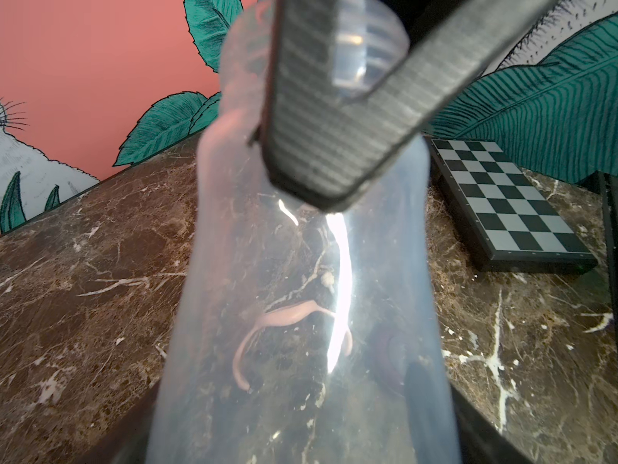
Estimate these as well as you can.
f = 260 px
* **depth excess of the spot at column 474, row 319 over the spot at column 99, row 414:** 9.4 cm
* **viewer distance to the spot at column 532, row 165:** 60.1 cm
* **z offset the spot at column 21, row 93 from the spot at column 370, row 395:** 27.3 cm
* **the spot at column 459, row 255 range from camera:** 38.8 cm
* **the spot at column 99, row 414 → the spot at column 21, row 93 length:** 40.0 cm
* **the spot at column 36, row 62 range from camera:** 32.6 cm
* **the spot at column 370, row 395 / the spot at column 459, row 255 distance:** 39.2 cm
